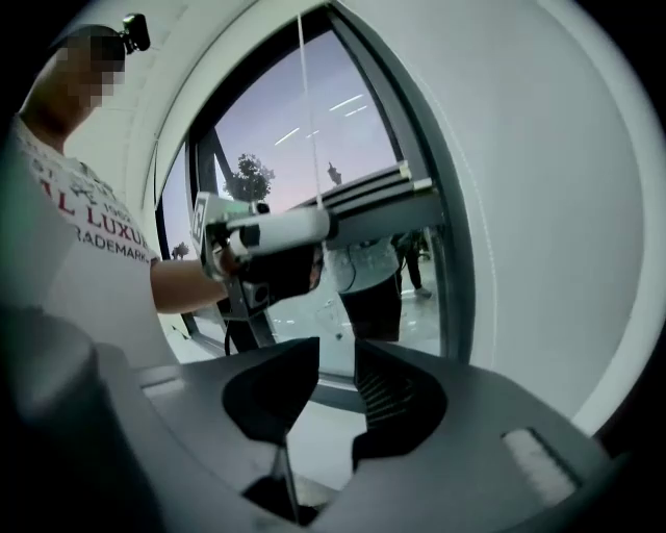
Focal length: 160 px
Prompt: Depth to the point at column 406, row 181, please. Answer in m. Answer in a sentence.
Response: In camera coordinates, the point at column 406, row 181 has a depth of 0.261 meters.

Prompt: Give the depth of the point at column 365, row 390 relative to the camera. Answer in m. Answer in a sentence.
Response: From where the picture was taken, the point at column 365, row 390 is about 0.080 meters away.

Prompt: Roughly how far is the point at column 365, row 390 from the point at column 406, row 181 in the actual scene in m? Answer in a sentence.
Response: Measured point to point, the point at column 365, row 390 and the point at column 406, row 181 are 0.315 meters apart.

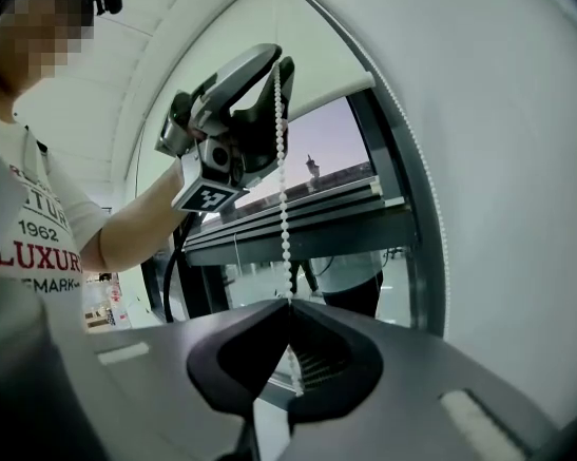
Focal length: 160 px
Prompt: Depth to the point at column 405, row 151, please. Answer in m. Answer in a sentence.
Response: In camera coordinates, the point at column 405, row 151 has a depth of 0.184 meters.

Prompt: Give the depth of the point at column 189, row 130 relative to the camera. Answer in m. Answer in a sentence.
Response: From where the picture was taken, the point at column 189, row 130 is about 0.135 meters away.

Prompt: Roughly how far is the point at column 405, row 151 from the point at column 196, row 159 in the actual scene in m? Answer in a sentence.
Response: Measured point to point, the point at column 405, row 151 and the point at column 196, row 159 are 0.266 meters apart.

